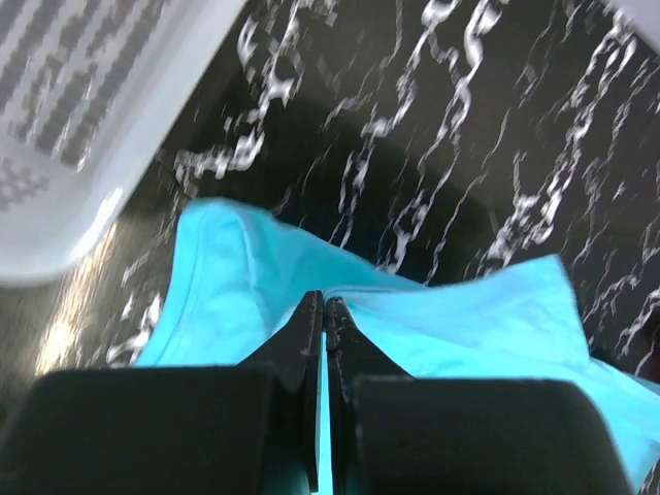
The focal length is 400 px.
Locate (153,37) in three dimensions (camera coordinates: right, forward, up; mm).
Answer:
(-118, 264, 142)

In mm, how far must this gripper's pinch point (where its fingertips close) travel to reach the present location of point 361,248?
192

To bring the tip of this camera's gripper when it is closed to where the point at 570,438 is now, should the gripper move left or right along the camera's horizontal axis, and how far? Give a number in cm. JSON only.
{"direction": "right", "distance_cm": 2.0}

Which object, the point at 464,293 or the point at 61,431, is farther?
the point at 464,293

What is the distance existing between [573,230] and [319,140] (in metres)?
0.275

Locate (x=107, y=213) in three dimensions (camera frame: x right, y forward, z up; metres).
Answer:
(-0.108, 0.192, 0.018)

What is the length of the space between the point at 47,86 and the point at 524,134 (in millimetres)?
370

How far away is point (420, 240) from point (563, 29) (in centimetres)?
22.6

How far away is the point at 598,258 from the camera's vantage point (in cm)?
41.6

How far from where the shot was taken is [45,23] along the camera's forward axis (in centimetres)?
24.1

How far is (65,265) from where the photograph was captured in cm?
18.8

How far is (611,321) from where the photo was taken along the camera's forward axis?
17.31 inches

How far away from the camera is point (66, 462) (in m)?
0.029

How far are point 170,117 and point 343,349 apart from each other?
23.9cm

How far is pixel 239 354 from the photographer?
321 mm

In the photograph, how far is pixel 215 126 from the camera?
0.943 ft

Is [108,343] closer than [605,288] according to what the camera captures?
Yes

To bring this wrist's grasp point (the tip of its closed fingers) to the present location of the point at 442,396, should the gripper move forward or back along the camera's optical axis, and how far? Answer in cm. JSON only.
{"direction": "back", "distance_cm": 11.7}

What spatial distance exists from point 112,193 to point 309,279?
0.156 metres

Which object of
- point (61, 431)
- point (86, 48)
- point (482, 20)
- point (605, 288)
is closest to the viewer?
point (61, 431)

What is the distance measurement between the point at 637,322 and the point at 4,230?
57.6cm

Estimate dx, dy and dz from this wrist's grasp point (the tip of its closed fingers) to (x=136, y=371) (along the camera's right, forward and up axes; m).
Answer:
(-0.015, -0.115, 0.009)

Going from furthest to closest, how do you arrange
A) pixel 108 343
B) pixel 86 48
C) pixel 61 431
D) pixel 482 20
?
pixel 482 20 > pixel 108 343 > pixel 86 48 > pixel 61 431

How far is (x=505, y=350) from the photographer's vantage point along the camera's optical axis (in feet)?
1.147

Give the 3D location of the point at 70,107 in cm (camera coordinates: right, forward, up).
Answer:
(-16.9, 25.7, 9.3)

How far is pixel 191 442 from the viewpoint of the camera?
0.099 feet

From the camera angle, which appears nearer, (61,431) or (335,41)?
(61,431)
